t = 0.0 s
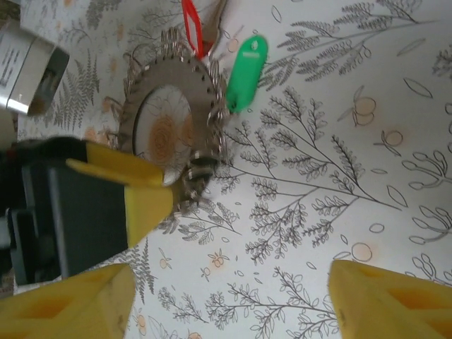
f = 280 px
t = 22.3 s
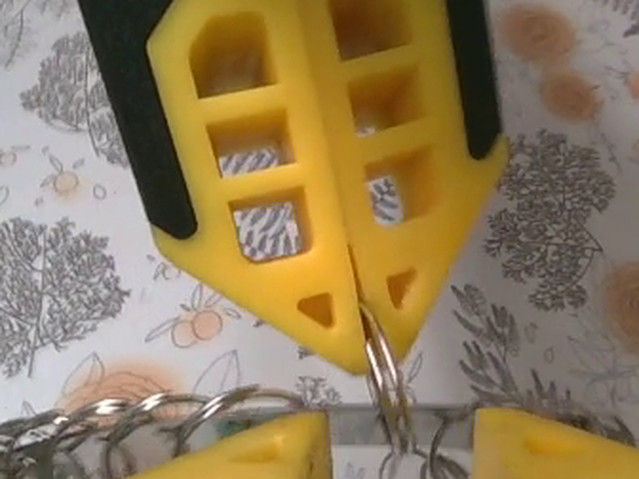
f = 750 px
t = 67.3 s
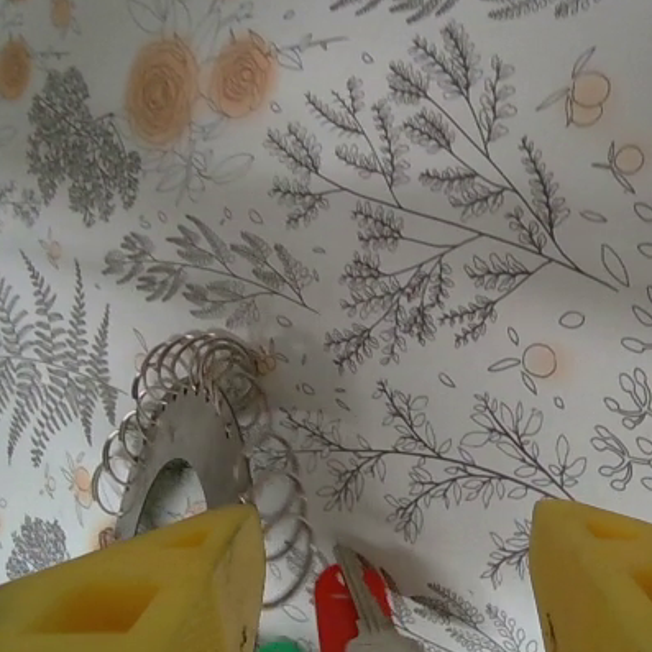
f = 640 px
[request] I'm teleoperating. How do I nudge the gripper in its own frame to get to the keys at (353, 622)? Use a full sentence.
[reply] Using the gripper's own axes, the move from the fingertips to the keys at (353, 622) is 1.1 cm left, 9.3 cm down and 5.6 cm forward.
